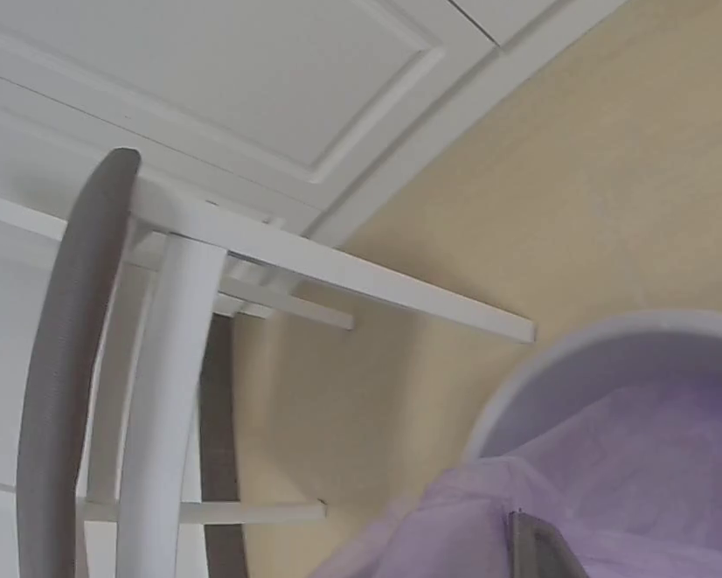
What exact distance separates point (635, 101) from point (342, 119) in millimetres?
400

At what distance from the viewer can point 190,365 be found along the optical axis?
0.955ft

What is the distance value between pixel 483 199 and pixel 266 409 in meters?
0.671

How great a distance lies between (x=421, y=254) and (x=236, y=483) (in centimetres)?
74.7

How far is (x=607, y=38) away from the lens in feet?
1.634

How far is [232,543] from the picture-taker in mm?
981

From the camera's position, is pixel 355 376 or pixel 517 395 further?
pixel 355 376

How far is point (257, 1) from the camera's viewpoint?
0.485 metres

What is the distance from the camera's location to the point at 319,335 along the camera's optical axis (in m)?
0.885

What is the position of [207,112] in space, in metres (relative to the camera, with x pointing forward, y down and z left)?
(0.609, -0.236, 0.218)

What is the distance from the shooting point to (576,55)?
1.755ft

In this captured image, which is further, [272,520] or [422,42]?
[272,520]

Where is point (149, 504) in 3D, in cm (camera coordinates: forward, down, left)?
(26.9, 13.0, 13.9)

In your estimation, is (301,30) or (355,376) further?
(355,376)

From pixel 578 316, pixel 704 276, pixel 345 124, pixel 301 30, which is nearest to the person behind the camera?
pixel 704 276

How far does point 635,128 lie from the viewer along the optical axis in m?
0.438

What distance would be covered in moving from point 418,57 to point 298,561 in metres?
0.865

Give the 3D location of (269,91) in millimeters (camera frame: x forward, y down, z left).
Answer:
(592, -259, 131)

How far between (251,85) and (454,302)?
399 mm

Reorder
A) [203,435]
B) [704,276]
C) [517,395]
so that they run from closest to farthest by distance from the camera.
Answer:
[517,395] < [704,276] < [203,435]

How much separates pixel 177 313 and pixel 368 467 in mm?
483

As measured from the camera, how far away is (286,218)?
808 mm

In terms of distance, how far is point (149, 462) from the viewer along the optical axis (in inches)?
10.76
